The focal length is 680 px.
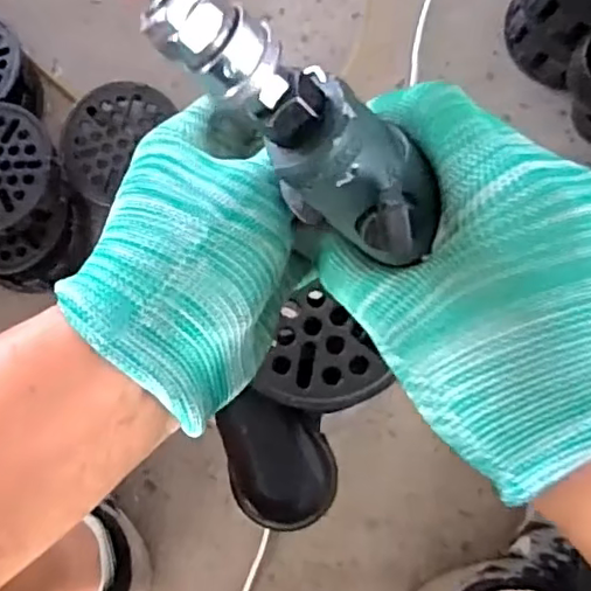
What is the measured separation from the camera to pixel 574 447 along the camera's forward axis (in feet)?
0.686

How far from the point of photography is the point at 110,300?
0.684 ft

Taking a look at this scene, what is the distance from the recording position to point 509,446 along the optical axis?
21.9 cm

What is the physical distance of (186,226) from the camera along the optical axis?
216mm

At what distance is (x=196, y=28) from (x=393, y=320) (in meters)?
0.119

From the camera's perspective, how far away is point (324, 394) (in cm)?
42.3

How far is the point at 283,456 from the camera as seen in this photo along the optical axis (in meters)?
0.464

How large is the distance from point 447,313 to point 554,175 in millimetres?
52

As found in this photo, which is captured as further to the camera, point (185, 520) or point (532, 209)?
point (185, 520)

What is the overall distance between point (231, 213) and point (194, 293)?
30 millimetres

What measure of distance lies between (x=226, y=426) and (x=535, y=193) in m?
0.304

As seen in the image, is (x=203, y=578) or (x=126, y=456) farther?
(x=203, y=578)

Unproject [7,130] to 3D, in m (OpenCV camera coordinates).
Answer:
(-0.294, -0.169, 0.658)

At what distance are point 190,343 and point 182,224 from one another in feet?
0.127

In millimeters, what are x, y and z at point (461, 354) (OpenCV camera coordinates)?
(51, 18, 221)

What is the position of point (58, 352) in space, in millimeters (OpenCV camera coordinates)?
(-74, 18, 202)

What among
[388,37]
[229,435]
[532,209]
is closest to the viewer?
[532,209]

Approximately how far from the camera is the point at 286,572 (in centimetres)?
70.9

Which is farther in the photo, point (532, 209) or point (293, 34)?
point (293, 34)

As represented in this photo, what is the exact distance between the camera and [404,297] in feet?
0.778

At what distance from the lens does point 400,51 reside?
77.7 cm

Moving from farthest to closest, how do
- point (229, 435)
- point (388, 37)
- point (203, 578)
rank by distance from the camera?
point (388, 37) → point (203, 578) → point (229, 435)

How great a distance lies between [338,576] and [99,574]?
25.1 cm
